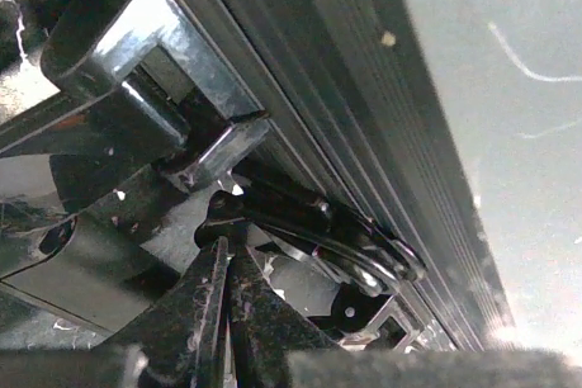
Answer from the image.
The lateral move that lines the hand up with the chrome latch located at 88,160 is 2.2 cm to the left.
